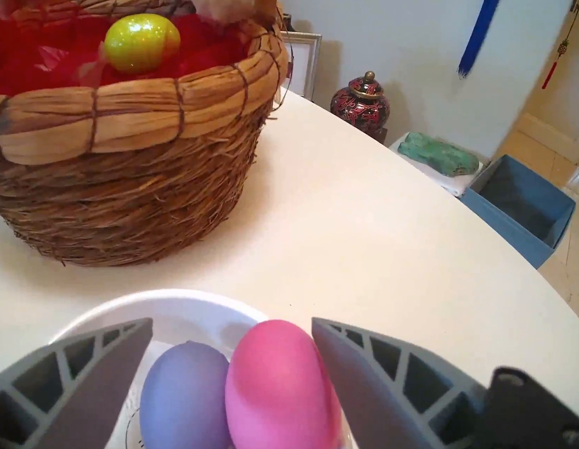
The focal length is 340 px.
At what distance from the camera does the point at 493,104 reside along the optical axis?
119.6cm

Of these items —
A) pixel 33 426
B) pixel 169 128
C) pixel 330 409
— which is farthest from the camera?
pixel 169 128

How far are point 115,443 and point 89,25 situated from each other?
0.305 m

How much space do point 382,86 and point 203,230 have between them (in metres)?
1.346

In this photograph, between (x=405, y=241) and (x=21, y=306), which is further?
(x=405, y=241)

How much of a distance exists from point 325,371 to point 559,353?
8.41 inches

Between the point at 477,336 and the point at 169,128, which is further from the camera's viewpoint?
the point at 477,336

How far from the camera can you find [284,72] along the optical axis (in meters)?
0.204

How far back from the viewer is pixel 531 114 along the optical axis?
2126mm

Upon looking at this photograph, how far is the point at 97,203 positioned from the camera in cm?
16.2

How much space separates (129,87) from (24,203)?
3.47 inches

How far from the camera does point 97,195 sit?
157mm

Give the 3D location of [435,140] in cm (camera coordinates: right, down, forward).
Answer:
(52.5, -29.9, 125.8)

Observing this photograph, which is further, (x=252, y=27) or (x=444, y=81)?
(x=444, y=81)

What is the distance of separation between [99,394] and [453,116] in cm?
145.8

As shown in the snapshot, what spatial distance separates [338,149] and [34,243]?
280 mm

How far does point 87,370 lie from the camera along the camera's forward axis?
71 millimetres

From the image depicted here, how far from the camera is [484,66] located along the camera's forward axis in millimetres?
1146

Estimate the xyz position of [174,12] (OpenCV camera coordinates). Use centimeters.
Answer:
(-9.3, -17.9, 26.4)

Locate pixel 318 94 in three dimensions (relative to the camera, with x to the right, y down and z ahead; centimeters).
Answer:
(13.9, -58.3, 154.1)

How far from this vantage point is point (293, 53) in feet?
4.157

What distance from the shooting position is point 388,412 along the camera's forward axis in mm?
75

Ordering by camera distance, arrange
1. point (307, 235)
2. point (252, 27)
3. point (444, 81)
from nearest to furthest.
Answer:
point (252, 27) → point (307, 235) → point (444, 81)
